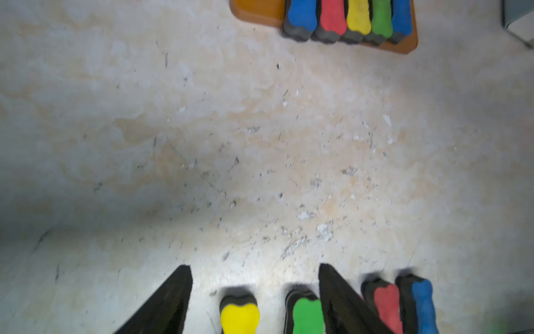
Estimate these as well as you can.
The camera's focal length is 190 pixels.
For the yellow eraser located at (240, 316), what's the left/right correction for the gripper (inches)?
0.7 inches left
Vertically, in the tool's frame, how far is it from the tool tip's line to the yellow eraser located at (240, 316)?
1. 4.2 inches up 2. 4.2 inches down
2
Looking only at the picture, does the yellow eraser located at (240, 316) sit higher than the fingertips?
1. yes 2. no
2
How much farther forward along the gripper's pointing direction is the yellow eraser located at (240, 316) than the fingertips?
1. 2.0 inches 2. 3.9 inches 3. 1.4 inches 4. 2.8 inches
3
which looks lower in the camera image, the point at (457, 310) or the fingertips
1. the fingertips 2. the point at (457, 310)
2
